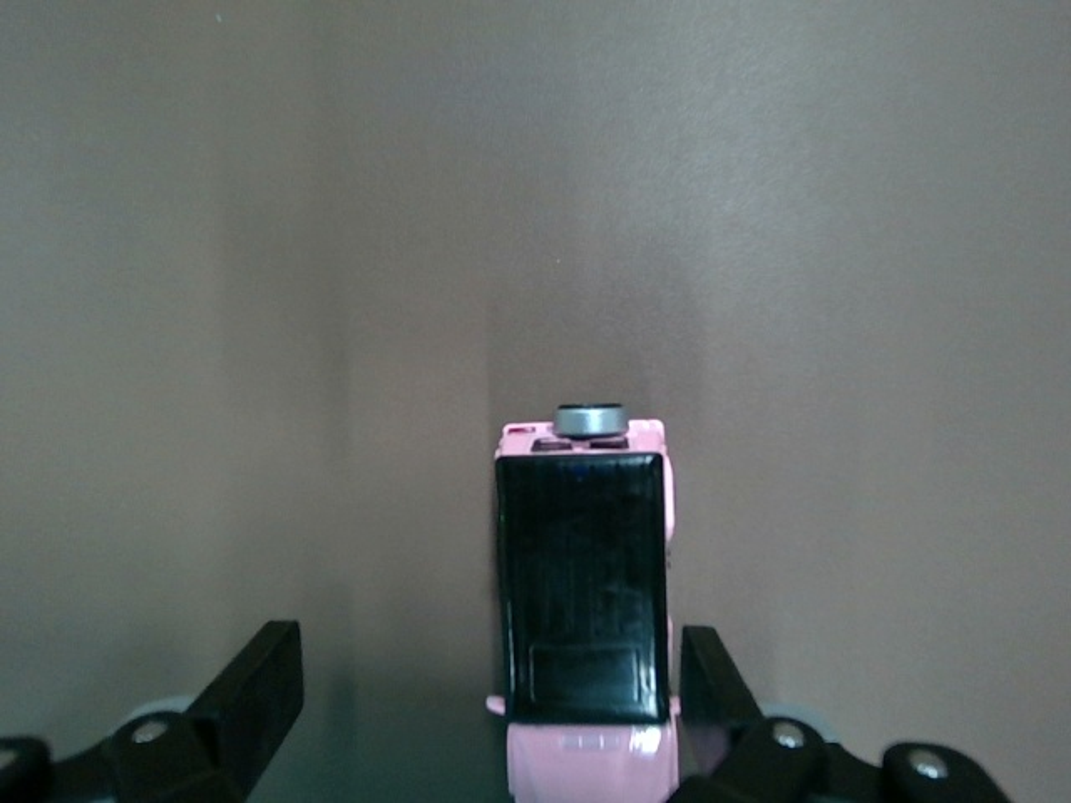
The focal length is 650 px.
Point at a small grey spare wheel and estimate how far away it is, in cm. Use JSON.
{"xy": [589, 420], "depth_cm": 17.3}
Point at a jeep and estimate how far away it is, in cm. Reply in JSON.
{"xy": [586, 621], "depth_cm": 16.1}
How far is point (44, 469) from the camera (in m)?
0.225
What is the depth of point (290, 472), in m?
0.218
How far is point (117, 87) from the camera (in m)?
0.219
